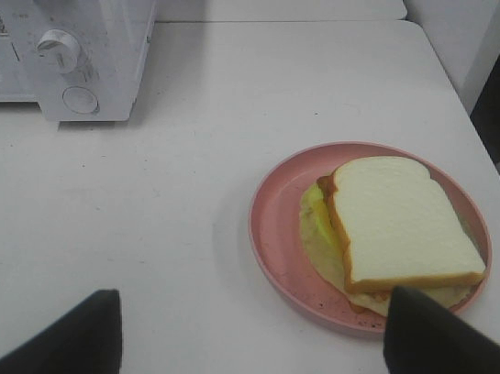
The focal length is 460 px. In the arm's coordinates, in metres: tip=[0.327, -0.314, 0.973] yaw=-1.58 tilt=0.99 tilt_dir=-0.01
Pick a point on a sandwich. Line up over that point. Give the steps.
Sandwich: at (400, 225)
Going straight down, the gripper lands: below the picture
Offset right in the picture ≈ 0.128 m
Offset up in the picture ≈ 0.160 m
Picture right, in the arm's axes = (cos(yaw), sin(yaw)) = (cos(-1.58), sin(-1.58)) = (-0.009, -1.000)
Picture up, in the arm's axes = (-sin(yaw), cos(yaw)) = (1.000, -0.009)
Move = offset right × picture right + offset up × picture up = 0.128 × (-0.009, -1.000) + 0.160 × (1.000, -0.009) = (0.159, -0.129) m
New position = tip + move = (0.327, -0.314) + (0.159, -0.129) = (0.486, -0.443) m
Distance to move = √(0.159² + (-0.129)²) = 0.205 m
Lined up before moving (within 0.02 m)? 0.205 ≥ 0.02, so no
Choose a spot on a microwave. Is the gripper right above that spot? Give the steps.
Microwave: at (88, 56)
Going straight down, the gripper lands: below the picture
Offset right in the picture ≈ -0.155 m
Offset up in the picture ≈ 0.336 m
Picture right, in the arm's axes = (cos(yaw), sin(yaw)) = (cos(-1.58), sin(-1.58)) = (-0.009, -1.000)
Picture up, in the arm's axes = (-sin(yaw), cos(yaw)) = (1.000, -0.009)
Move = offset right × picture right + offset up × picture up = -0.155 × (-0.009, -1.000) + 0.336 × (1.000, -0.009) = (0.337, 0.152) m
New position = tip + move = (0.327, -0.314) + (0.337, 0.152) = (0.664, -0.162) m
Distance to move = √(0.337² + 0.152²) = 0.370 m
Lined up (within 0.02 m)? 0.370 ≥ 0.02, so no
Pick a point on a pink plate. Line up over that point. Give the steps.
Pink plate: at (267, 230)
Going straight down, the gripper lands: below the picture
Offset right in the picture ≈ 0.020 m
Offset up in the picture ≈ 0.184 m
Picture right, in the arm's axes = (cos(yaw), sin(yaw)) = (cos(-1.58), sin(-1.58)) = (-0.009, -1.000)
Picture up, in the arm's axes = (-sin(yaw), cos(yaw)) = (1.000, -0.009)
Move = offset right × picture right + offset up × picture up = 0.020 × (-0.009, -1.000) + 0.184 × (1.000, -0.009) = (0.184, -0.022) m
New position = tip + move = (0.327, -0.314) + (0.184, -0.022) = (0.511, -0.336) m
Distance to move = √(0.184² + (-0.022)²) = 0.185 m
Lined up before moving (within 0.02 m)? 0.185 ≥ 0.02, so no
